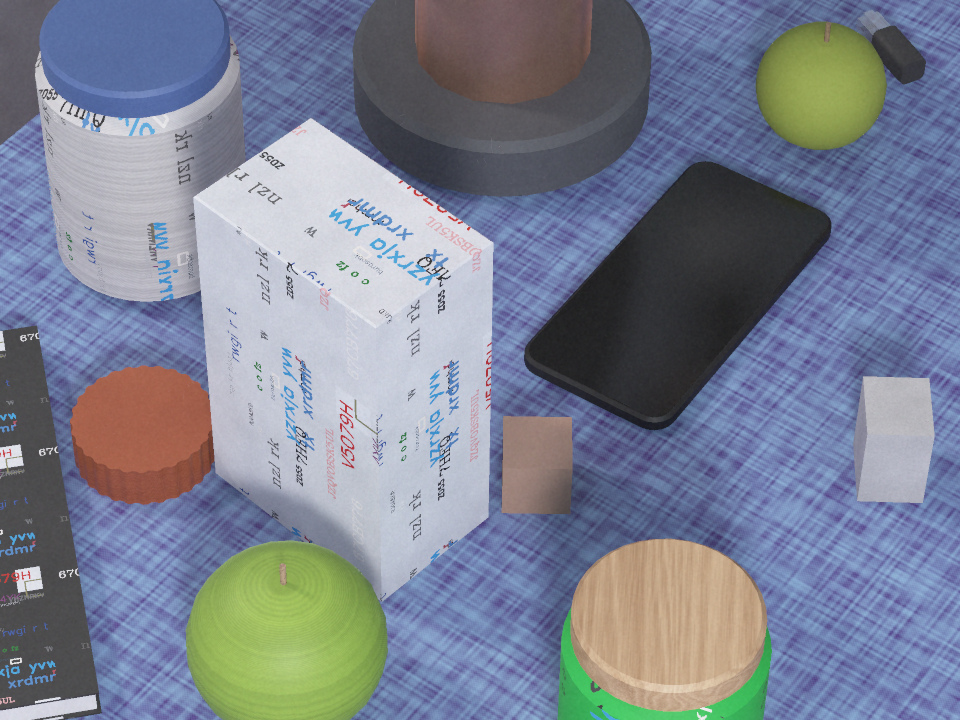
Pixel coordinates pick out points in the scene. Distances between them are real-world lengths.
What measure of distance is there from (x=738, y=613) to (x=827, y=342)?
0.274m

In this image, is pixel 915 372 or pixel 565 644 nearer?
pixel 565 644

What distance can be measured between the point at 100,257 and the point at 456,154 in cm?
17.1

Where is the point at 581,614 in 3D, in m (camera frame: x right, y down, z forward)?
(0.037, 0.092, 1.117)

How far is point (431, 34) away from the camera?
1.411 m

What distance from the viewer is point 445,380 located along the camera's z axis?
120.4cm

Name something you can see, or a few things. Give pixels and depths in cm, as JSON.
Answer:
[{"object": "block", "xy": [893, 439], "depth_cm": 127.4}, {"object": "jar", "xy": [136, 136], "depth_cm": 129.7}]

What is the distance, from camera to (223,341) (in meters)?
1.238

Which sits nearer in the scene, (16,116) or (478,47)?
(478,47)

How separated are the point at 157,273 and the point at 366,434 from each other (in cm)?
20.3

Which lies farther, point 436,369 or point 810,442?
point 810,442

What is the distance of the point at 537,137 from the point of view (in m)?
1.403

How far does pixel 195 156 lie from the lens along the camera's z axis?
131.7 cm

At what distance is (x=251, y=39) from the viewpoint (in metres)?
1.500

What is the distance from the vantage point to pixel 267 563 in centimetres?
118.6

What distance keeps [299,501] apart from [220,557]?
4.3cm

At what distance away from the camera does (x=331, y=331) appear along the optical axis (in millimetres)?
1169

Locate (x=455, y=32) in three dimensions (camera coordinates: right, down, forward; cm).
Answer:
(-1.1, -14.8, 139.6)
